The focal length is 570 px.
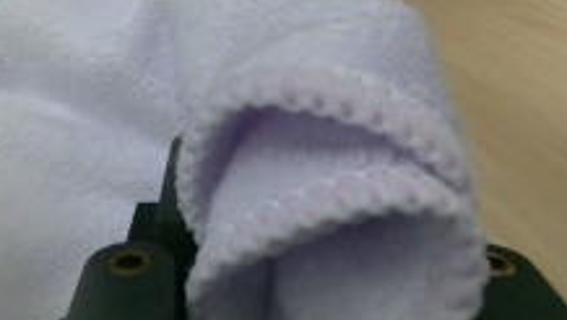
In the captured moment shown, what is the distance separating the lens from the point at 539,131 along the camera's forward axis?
307mm

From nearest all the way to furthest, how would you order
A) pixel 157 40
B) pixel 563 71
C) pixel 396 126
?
pixel 396 126 < pixel 157 40 < pixel 563 71

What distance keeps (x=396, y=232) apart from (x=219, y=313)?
0.025 m

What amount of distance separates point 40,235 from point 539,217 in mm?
230

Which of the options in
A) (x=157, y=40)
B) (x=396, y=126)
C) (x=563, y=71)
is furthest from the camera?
(x=563, y=71)

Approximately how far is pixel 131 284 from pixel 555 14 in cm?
35.9

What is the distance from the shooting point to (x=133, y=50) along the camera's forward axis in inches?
5.52

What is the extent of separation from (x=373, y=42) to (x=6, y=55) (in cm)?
12.5

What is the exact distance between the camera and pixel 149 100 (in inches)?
5.54

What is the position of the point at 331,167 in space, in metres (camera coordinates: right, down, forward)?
(0.005, 0.001, 0.063)

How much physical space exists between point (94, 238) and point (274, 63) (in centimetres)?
8.9

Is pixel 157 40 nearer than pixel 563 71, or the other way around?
pixel 157 40

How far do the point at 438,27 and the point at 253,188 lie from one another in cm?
33.8

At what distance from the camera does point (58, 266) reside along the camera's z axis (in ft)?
0.427

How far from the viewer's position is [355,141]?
0.207 feet

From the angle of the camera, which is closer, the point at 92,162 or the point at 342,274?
the point at 342,274

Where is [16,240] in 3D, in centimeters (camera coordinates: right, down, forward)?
(-6.1, 1.8, 12.4)

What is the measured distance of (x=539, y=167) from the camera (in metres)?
0.293

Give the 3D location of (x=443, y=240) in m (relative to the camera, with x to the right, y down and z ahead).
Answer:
(0.017, 0.009, 0.063)

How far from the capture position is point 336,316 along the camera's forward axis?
74 millimetres

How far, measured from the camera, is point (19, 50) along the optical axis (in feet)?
0.503

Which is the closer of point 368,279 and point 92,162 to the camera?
point 368,279

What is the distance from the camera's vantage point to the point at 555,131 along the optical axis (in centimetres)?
30.5
